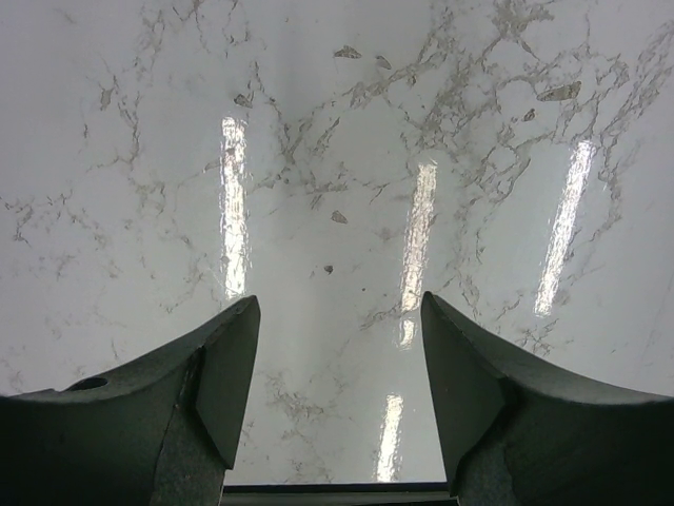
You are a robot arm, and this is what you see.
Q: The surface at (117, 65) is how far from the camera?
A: 214 mm
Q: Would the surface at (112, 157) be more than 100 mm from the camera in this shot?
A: yes
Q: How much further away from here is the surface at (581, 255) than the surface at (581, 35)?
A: 46 mm
